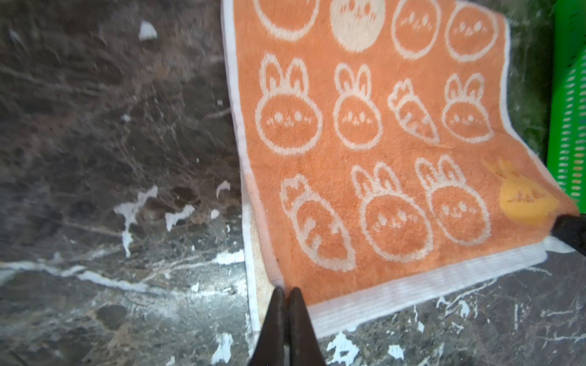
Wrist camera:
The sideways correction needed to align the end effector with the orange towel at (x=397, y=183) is 8.9 centimetres right.
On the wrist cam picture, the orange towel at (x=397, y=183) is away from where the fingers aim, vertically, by 1.5 centimetres up.
